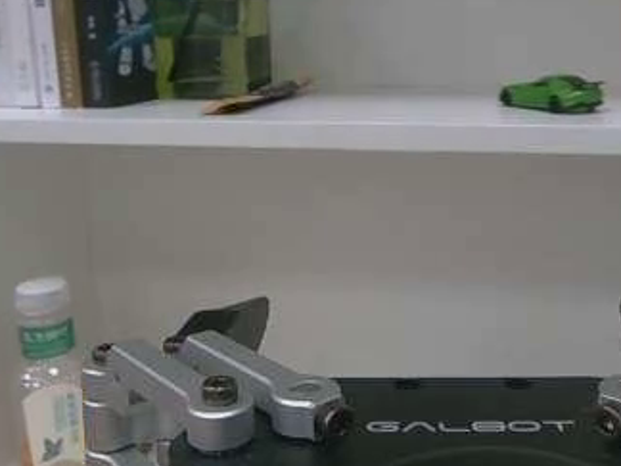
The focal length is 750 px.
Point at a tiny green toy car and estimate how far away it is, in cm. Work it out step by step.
Pixel: (560, 91)
Edge pixels: (501, 93), (602, 93)
Apparent size = 602 - 501 = 101 px
True size: about 7.5 cm
Distance = focal length * true size / apparent size = 750 * 7.5 / 101 = 55.7 cm
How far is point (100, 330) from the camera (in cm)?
84.7
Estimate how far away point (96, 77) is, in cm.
58.8
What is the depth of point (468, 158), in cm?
73.0
